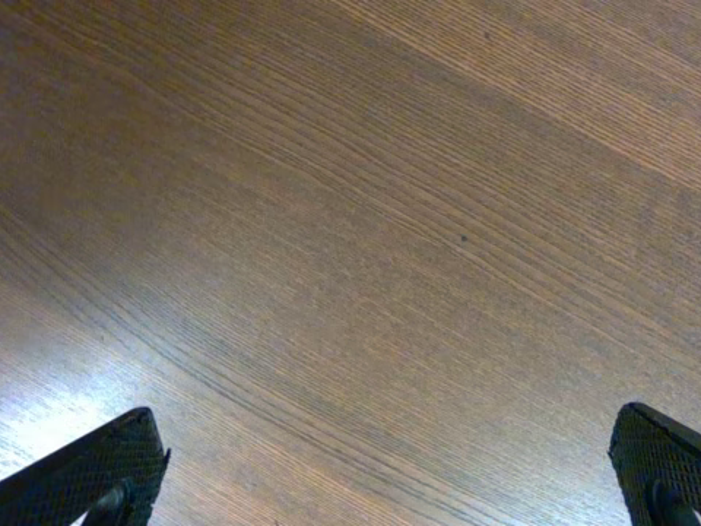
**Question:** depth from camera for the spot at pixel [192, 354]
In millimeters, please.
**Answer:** Roughly 343 mm from the viewpoint.

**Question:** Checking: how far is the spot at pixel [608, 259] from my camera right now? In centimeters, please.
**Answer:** I'd estimate 28.3 cm.

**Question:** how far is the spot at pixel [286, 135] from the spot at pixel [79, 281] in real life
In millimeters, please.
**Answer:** I'd say 184 mm.

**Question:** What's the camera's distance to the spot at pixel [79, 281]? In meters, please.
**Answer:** Around 0.356 m.

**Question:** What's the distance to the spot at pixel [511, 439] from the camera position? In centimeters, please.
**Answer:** The depth is 30.2 cm.

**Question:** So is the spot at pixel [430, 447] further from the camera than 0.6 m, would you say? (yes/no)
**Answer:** No

